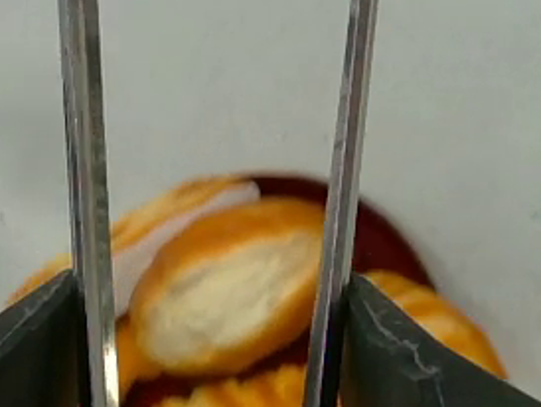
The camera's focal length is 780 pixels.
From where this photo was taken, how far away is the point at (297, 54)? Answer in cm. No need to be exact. ~61 centimetres.
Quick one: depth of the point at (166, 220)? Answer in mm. ~510 millimetres.
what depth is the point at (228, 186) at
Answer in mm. ~526 millimetres.
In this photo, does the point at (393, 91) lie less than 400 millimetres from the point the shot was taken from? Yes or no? No.
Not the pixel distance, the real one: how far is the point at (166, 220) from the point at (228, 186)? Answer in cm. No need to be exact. ~5 centimetres.
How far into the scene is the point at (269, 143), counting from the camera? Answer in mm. ~587 millimetres.
